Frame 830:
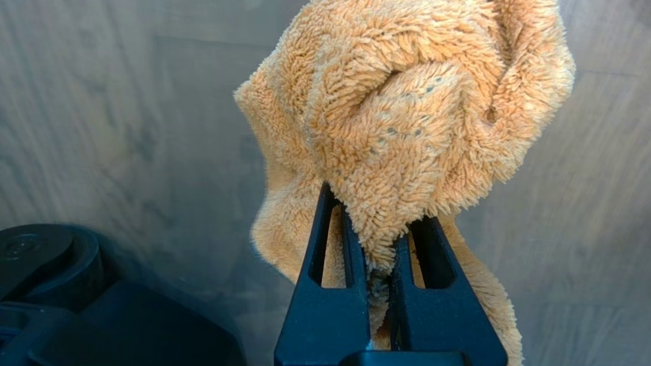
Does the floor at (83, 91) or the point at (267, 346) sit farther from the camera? The point at (267, 346).
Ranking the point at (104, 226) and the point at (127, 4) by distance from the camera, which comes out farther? The point at (104, 226).
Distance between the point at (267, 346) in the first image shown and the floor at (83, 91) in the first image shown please ~414 mm.
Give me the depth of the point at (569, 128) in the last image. ~396 mm.
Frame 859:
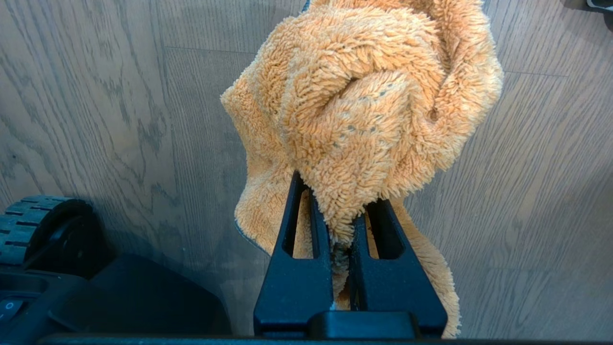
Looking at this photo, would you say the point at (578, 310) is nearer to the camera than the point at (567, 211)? No.
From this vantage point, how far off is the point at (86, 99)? ~404 mm.
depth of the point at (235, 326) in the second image ~585 mm.
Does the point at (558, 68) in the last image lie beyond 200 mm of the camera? Yes.
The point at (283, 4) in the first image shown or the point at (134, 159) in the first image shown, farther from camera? The point at (134, 159) in the first image shown.
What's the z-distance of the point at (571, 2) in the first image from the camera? ~345 mm.
